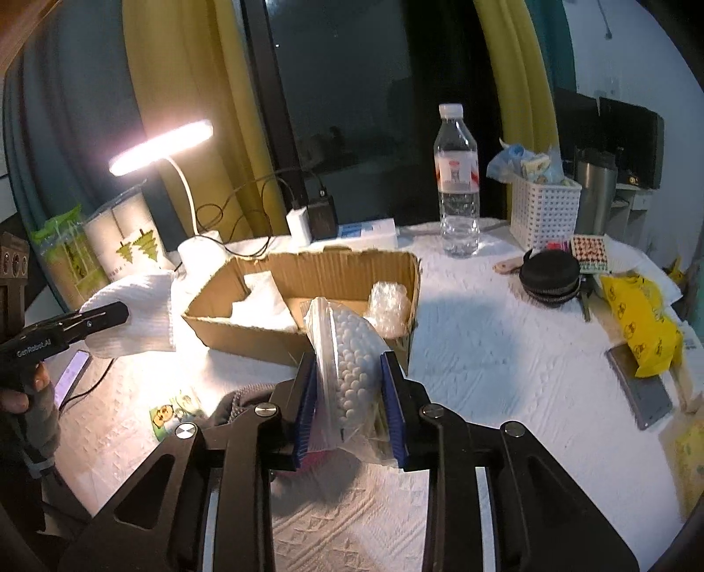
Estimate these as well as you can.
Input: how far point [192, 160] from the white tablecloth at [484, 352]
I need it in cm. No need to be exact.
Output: ~67 cm
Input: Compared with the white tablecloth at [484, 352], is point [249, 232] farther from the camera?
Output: yes
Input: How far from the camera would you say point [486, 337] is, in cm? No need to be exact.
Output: ~26 cm
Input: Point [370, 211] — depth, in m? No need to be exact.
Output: ~0.93 m
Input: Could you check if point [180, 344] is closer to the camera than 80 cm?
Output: yes
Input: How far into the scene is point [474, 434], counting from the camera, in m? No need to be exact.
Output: ~0.07 m
